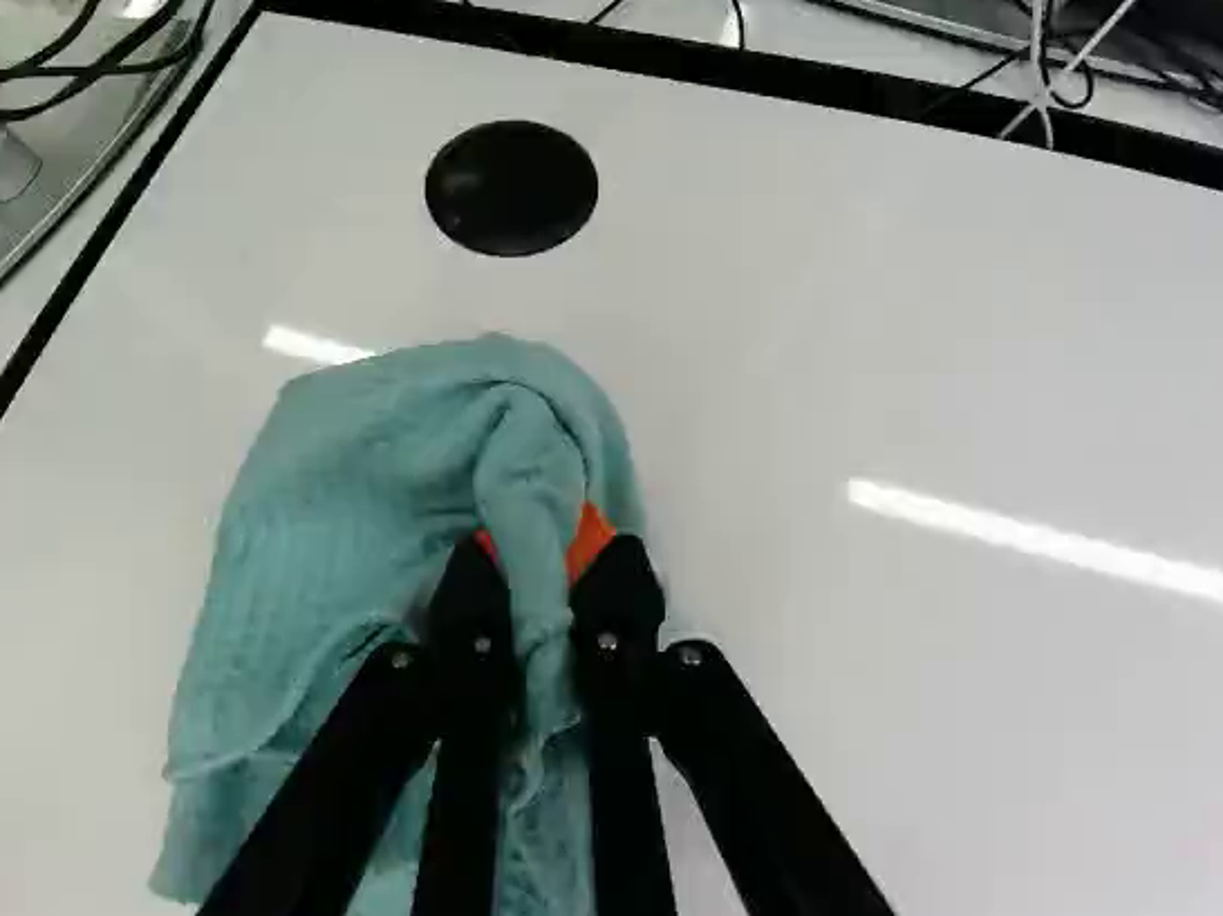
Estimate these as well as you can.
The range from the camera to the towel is twenty centimetres.
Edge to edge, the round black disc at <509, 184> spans nine centimetres.
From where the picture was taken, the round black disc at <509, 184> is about twenty-eight centimetres away.
